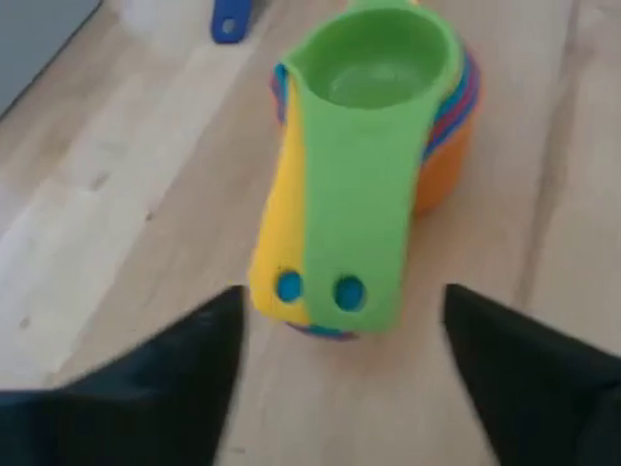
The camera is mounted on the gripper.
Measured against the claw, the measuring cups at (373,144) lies right.
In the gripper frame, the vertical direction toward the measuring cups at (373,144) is up.
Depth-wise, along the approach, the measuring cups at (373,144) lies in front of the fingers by 5.7 cm.
